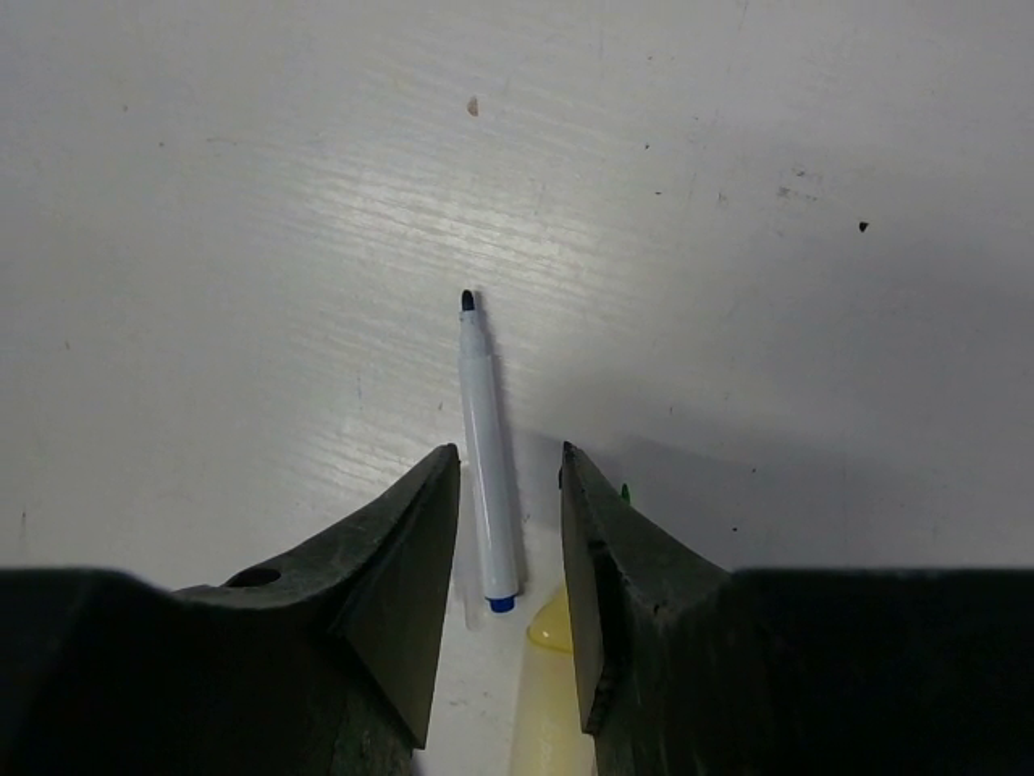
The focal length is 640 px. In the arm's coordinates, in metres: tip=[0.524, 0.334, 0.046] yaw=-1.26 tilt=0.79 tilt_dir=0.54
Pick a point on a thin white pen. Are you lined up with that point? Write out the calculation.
Thin white pen: at (488, 469)
Where the gripper would land if it went straight down: (530, 443)
Offset right in the picture ≈ -0.012 m
Offset up in the picture ≈ -0.007 m
Picture right, in the arm's axes = (cos(yaw), sin(yaw)) = (cos(-1.26), sin(-1.26)) = (0.306, -0.952)
Picture up, in the arm's axes = (-sin(yaw), cos(yaw)) = (0.952, 0.306)
Move = offset right × picture right + offset up × picture up = -0.012 × (0.306, -0.952) + (-0.007) × (0.952, 0.306) = (-0.010, 0.009) m
Goal = tip + move = (0.524, 0.334) + (-0.010, 0.009) = (0.514, 0.343) m
Length of the move = √((-0.010)² + 0.009²) = 0.013 m
Lined up (within 0.02 m)? 0.013 < 0.02, so yes
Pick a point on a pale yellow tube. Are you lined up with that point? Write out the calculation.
Pale yellow tube: at (546, 695)
Where the gripper would land if it went straight down: (530, 443)
Offset right in the picture ≈ 0.004 m
Offset up in the picture ≈ -0.072 m
Picture right, in the arm's axes = (cos(yaw), sin(yaw)) = (cos(-1.26), sin(-1.26)) = (0.306, -0.952)
Picture up, in the arm's axes = (-sin(yaw), cos(yaw)) = (0.952, 0.306)
Move = offset right × picture right + offset up × picture up = 0.004 × (0.306, -0.952) + (-0.072) × (0.952, 0.306) = (-0.067, -0.026) m
Goal = tip + move = (0.524, 0.334) + (-0.067, -0.026) = (0.457, 0.308) m
Length of the move = √((-0.067)² + (-0.026)²) = 0.072 m
Lined up (within 0.02 m)? 0.072 ≥ 0.02, so no
